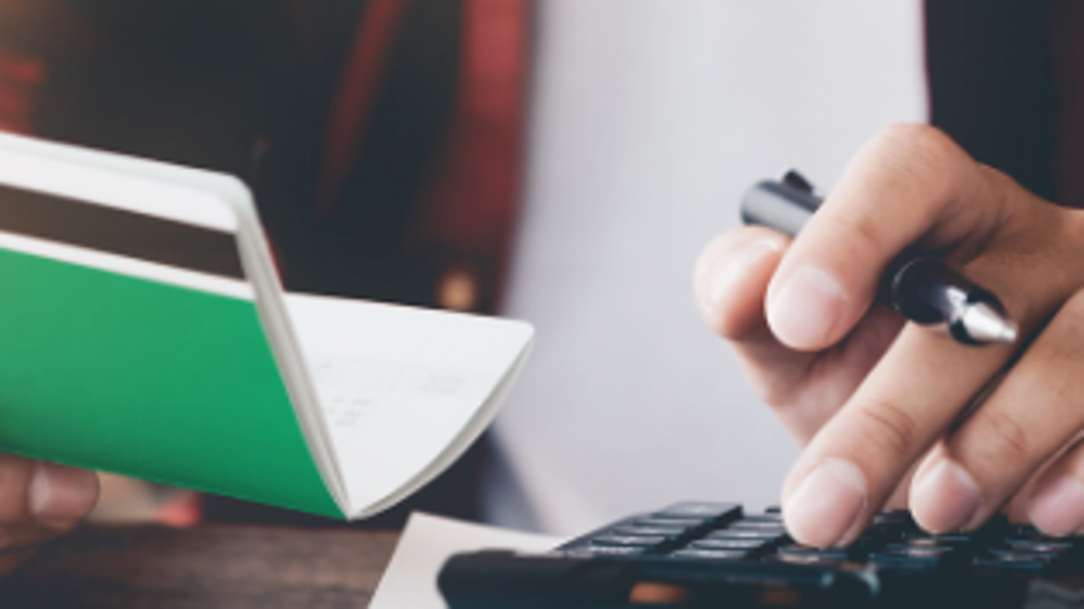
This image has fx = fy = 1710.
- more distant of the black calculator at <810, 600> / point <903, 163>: point <903, 163>
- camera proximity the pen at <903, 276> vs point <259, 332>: point <259, 332>
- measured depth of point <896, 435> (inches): 17.2
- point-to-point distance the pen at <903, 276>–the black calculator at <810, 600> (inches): 6.1
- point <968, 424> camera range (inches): 17.9
